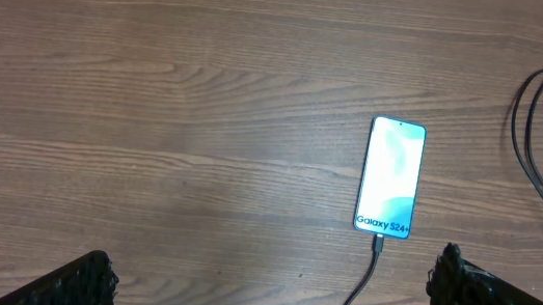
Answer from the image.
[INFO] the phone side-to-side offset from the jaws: 0.16 m right.
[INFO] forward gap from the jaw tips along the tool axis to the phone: 0.34 m.
